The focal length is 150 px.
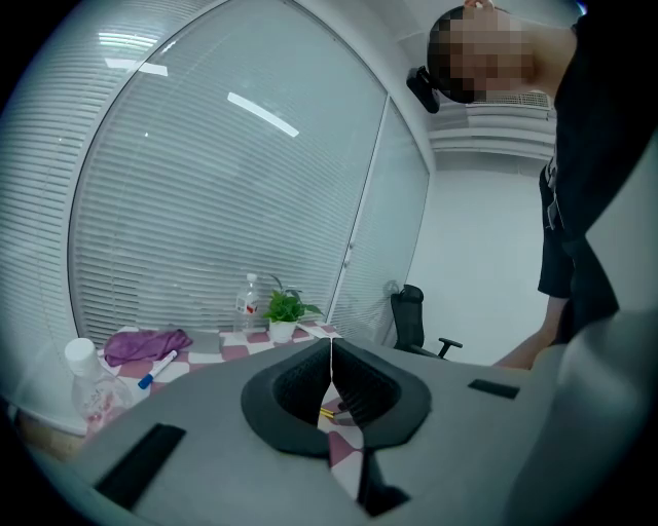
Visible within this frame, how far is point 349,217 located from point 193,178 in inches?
27.33

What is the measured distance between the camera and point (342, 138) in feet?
2.17

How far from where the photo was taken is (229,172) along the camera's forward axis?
1.348ft

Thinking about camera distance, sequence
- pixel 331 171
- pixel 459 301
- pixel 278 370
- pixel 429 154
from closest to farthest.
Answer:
1. pixel 278 370
2. pixel 331 171
3. pixel 459 301
4. pixel 429 154

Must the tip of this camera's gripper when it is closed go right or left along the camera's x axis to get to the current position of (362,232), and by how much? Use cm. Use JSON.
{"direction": "right", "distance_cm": 19.1}

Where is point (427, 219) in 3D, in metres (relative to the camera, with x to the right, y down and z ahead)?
(1.140, -0.501, 1.598)

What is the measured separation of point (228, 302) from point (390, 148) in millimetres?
1351

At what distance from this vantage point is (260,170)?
0.47m

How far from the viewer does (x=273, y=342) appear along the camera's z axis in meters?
0.51

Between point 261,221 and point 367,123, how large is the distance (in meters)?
0.87

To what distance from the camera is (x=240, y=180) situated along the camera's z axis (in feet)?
1.44

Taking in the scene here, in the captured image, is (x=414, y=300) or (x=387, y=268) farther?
(x=414, y=300)

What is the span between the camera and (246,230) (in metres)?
0.50

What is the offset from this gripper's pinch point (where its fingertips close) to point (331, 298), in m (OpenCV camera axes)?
(0.005, 0.151, 0.745)

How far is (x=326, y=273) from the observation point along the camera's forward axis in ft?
2.61

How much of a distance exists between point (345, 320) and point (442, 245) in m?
1.34

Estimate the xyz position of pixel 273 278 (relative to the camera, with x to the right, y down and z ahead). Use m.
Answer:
(-0.226, 0.069, 0.610)

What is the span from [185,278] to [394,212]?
1298 mm

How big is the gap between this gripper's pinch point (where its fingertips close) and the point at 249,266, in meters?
0.52

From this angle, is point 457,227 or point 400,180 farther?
point 457,227

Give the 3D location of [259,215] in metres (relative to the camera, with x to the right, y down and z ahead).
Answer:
(-0.250, -0.169, 0.517)

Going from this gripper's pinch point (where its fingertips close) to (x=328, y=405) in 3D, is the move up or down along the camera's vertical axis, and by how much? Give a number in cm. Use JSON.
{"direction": "down", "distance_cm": 30.1}

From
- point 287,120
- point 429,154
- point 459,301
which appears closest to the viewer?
point 287,120

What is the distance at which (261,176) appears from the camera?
0.48 metres

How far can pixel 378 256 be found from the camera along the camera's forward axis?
1101 mm

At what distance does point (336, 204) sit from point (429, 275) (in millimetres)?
1369

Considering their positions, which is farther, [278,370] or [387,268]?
[387,268]
